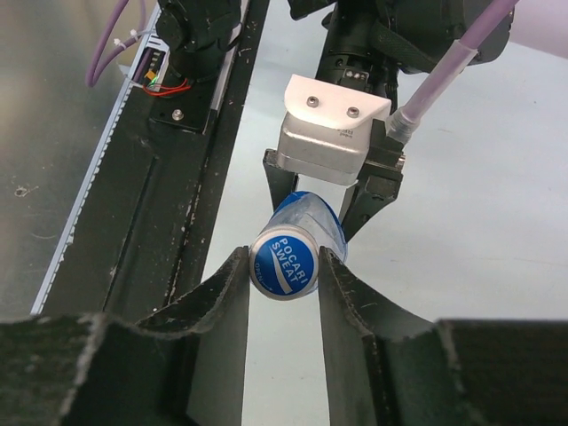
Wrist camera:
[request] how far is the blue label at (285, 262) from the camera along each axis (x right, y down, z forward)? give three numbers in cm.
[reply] -0.1, 1.9, 13.7
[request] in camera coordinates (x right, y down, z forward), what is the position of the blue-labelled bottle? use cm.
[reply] 0.7, 0.4, 15.2
